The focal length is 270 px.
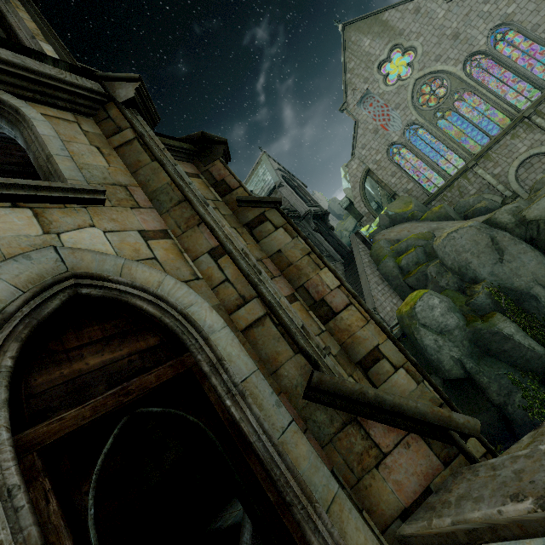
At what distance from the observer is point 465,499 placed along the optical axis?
2.49 meters

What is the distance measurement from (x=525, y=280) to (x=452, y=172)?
59.4 metres

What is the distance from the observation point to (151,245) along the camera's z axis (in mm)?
3486

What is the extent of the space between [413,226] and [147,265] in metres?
24.2

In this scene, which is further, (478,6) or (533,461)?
(478,6)

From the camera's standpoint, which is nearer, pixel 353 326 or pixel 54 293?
pixel 54 293

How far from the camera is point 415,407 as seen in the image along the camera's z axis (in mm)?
2984

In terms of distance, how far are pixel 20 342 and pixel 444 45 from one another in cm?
3591

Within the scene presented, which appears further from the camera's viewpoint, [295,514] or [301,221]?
[301,221]

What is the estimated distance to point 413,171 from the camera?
159 feet

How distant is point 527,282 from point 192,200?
15.7m

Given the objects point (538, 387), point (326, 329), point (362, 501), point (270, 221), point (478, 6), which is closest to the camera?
point (362, 501)

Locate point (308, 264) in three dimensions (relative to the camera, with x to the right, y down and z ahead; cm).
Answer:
(76, -17, 573)

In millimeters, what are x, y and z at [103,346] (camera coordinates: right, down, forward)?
(-1529, 666, 2465)

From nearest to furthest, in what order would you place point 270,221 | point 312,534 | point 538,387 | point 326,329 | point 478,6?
point 312,534
point 326,329
point 270,221
point 538,387
point 478,6

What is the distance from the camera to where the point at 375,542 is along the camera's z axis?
255 centimetres

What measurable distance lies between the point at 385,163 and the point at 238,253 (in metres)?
30.7

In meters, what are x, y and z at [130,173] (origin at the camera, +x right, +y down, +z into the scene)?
(-2.21, -1.54, 4.24)

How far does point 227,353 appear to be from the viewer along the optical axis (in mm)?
3004

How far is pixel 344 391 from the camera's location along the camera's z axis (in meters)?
3.05

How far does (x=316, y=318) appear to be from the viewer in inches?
210

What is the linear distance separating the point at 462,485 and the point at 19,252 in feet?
15.5

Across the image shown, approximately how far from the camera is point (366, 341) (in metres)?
5.18
